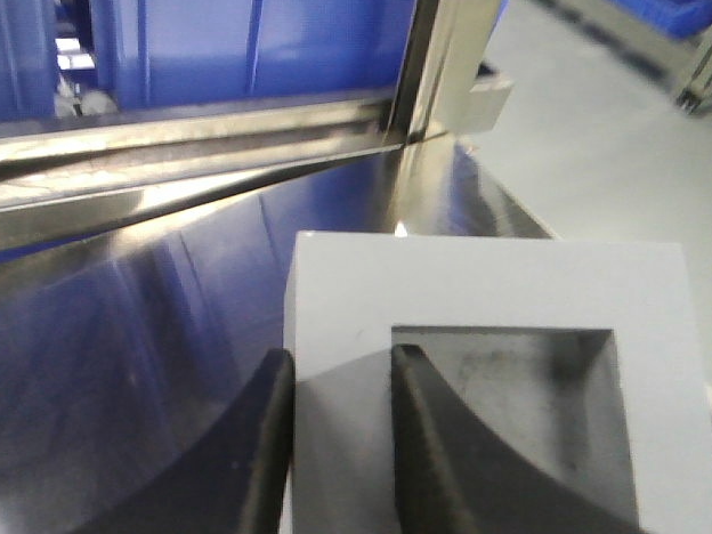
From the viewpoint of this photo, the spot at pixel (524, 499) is 0.07 m away.
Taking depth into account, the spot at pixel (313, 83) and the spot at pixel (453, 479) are 0.54 m apart.
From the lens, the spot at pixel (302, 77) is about 0.55 m away.
